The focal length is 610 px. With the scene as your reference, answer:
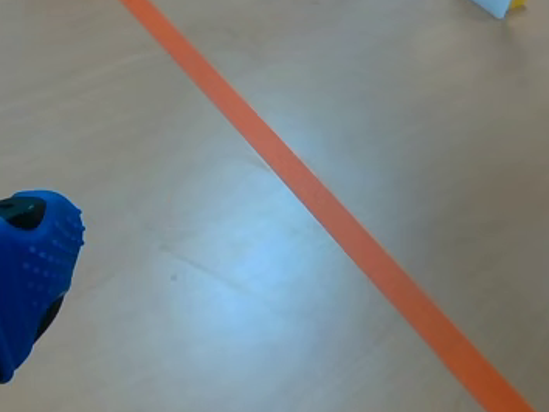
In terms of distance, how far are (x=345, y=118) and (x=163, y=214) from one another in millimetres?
144

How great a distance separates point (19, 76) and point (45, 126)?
55mm

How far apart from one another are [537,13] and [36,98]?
408 mm

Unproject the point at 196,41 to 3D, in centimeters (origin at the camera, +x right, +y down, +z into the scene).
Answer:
(-6.0, -12.6, 46.0)

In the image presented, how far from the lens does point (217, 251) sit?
1.157 ft

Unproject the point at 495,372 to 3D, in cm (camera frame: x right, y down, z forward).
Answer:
(11.5, 8.7, 31.9)

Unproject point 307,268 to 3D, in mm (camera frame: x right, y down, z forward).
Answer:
(19, 36, 349)

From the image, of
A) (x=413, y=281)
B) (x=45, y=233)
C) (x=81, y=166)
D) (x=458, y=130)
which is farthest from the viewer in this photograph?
(x=458, y=130)

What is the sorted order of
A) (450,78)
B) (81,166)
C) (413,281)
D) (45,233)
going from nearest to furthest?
(45,233) → (413,281) → (81,166) → (450,78)

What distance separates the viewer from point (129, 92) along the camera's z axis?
1.392 ft

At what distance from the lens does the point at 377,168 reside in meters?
0.397

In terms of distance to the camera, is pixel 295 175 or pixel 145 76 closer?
pixel 295 175

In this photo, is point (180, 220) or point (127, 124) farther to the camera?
point (127, 124)

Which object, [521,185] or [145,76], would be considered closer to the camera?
[521,185]

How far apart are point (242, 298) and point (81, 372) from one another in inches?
3.57

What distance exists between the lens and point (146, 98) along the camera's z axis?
0.422 meters

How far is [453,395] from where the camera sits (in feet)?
1.018

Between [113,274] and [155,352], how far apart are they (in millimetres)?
53

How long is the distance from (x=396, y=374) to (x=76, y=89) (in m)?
0.283

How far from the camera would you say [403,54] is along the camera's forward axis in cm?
46.7

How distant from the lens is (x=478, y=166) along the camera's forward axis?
0.404 m

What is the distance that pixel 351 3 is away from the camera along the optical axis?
50.1 cm

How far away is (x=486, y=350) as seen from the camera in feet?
1.070
